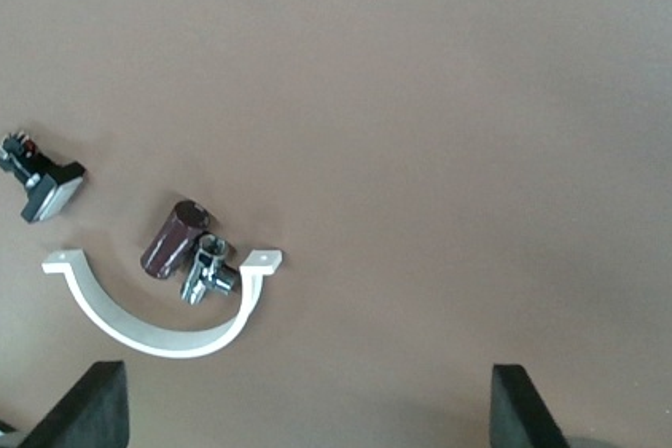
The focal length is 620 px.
Pushing the white curved clip rightward: does that bring it nearer the image centre?
Answer:
yes
Which side of centre would the white curved clip appear on in a copy of this photo wrongly mirrored left-to-right twice, right or left?
Answer:
left
Rotating the picture 90 degrees counterclockwise, which would sit farther right, the white curved clip or the small dark cylinder at <175, 238>?
Answer:
the white curved clip
Working up from the photo's lower edge, would the small dark cylinder at <175, 238> be met later than the white curved clip?
Answer:
yes
